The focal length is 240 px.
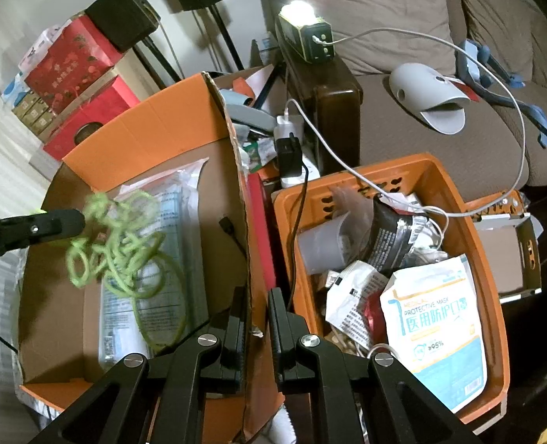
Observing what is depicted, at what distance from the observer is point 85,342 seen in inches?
7.59

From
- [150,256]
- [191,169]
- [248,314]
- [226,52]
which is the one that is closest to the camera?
[248,314]

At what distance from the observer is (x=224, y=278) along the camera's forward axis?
19.6 centimetres

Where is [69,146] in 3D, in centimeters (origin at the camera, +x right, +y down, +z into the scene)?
(-61.0, -24.1, 50.7)

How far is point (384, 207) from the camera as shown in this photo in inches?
8.98

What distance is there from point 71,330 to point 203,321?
184mm

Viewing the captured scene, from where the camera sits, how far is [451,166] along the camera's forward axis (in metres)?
0.394

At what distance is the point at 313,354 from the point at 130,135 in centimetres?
29.9

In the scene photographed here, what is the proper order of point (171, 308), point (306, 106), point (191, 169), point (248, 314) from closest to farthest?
1. point (248, 314)
2. point (171, 308)
3. point (191, 169)
4. point (306, 106)

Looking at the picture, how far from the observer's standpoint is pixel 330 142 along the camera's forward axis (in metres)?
0.380

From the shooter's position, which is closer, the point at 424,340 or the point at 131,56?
the point at 424,340

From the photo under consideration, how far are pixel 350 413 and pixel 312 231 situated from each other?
0.823 feet

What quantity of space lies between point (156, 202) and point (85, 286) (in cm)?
15.5

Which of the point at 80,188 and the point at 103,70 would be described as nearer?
the point at 80,188

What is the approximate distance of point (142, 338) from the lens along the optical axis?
0.168m

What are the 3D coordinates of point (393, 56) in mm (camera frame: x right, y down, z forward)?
(361, -485, 516)

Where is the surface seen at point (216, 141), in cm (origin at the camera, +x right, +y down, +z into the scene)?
(-7.0, -10.2, 28.6)

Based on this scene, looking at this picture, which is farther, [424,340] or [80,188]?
[80,188]

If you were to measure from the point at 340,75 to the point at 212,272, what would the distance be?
361mm

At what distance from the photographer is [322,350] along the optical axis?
0.073 meters

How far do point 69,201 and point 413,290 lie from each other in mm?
430

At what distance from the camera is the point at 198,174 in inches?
9.80

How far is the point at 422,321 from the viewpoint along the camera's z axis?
189 millimetres
